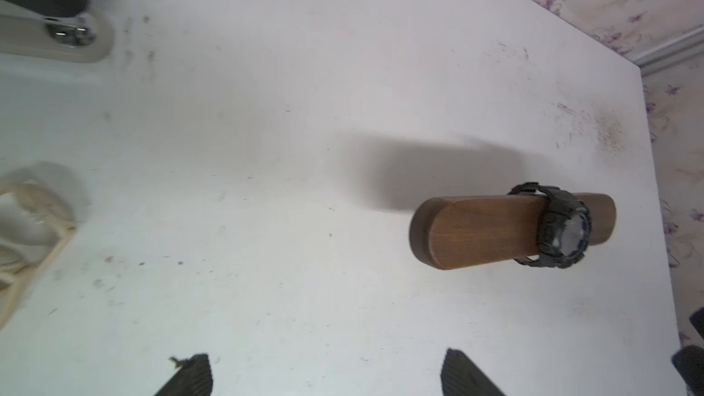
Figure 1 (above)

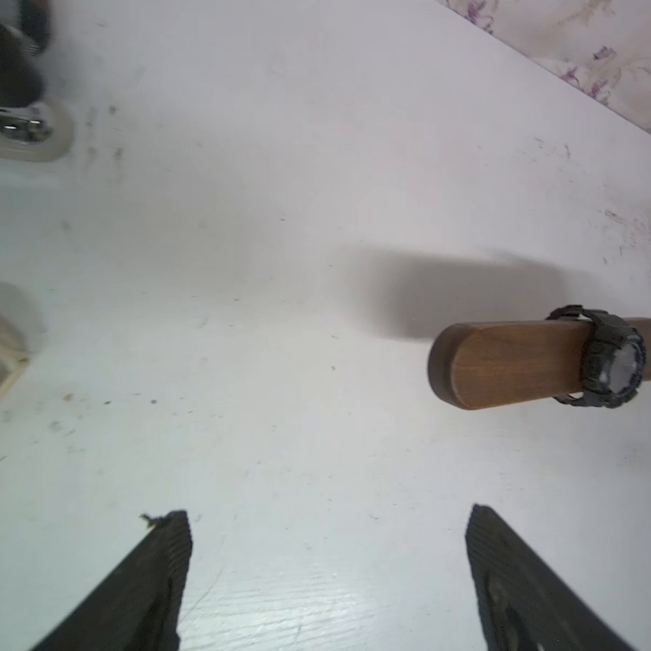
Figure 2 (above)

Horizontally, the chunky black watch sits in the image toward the right.
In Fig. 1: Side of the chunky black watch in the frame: right.
